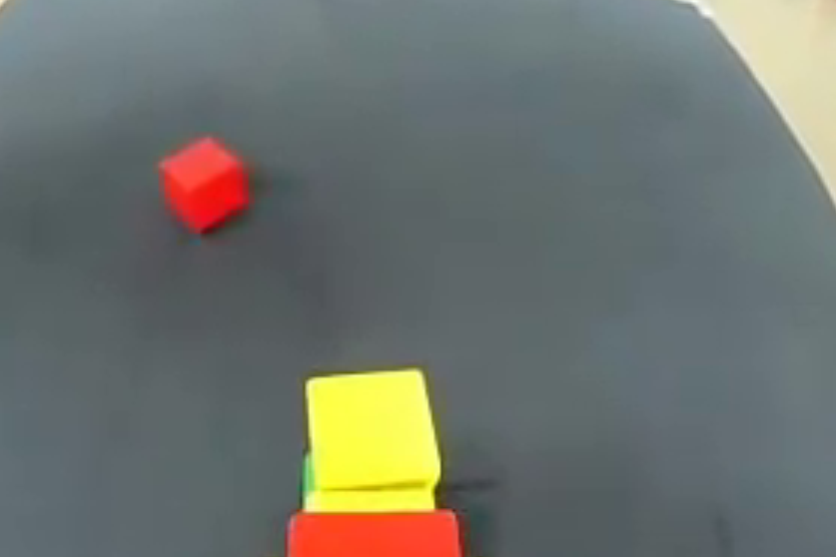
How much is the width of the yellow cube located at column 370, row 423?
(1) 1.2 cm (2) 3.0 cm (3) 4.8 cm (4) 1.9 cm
(2)

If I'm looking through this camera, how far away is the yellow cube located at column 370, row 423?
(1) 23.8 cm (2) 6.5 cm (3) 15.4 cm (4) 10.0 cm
(3)

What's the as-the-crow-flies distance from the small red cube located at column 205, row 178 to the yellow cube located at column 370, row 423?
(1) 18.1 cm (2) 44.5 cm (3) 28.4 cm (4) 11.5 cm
(1)

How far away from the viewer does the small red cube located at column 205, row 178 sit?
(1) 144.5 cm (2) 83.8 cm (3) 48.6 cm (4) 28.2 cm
(4)

